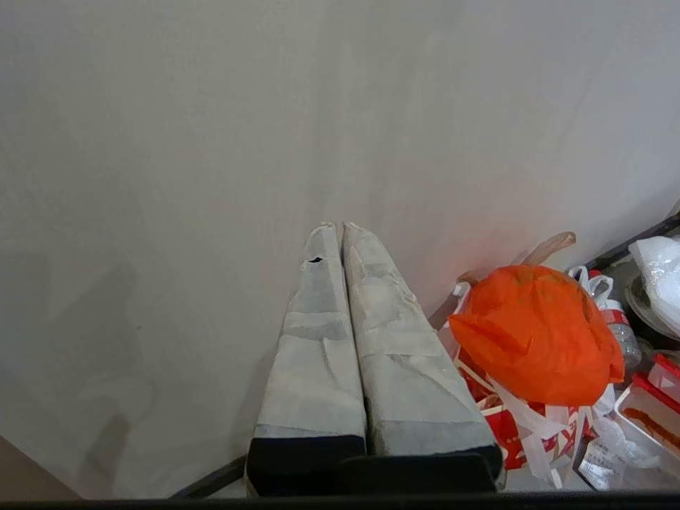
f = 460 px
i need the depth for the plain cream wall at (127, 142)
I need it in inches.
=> 11.2 inches
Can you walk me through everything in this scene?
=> Two gripper fingers wrapped in worn, whitish tape point forward from the bottom of the view toward a plain pale wall. To the right is a cluttered pile with a bright orange bag, white and red plastic bags, a clear bottle and some containers. A dark strip runs along the base of the wall.
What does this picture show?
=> It shows a pair of tape-covered gripper fingers in front of a pale wall, with a jumble of bags and containers off to the right.
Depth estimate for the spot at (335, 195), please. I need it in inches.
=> 16.9 inches
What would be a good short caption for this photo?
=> Taped gripper beside a cluttered pile
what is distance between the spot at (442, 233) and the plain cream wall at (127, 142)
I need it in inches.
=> 15.7 inches
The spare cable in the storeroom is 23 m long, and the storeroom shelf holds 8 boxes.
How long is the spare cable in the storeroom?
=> The spare cable in the storeroom is 23 m long.
